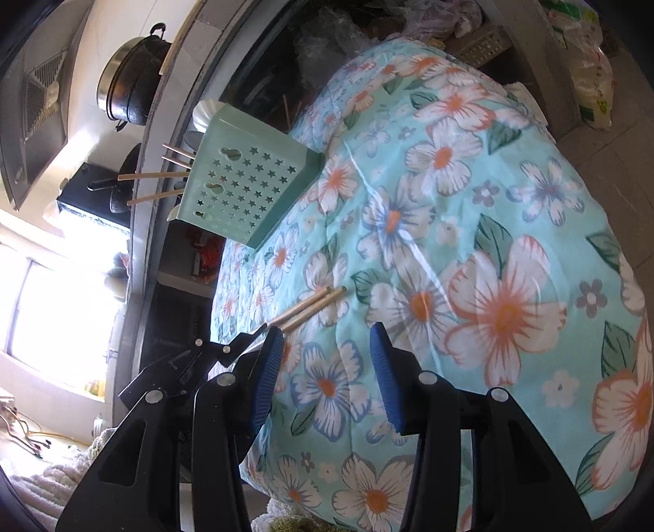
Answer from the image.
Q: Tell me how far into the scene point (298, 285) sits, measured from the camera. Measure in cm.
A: Around 22.8 cm.
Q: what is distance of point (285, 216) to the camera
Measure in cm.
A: Around 30.2 cm.
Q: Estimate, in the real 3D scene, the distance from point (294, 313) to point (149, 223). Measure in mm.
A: Around 601 mm.
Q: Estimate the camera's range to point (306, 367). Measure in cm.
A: Around 18.4 cm.
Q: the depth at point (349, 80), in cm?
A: Around 30.3 cm.
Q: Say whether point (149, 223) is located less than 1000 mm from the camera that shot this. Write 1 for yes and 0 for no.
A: 1
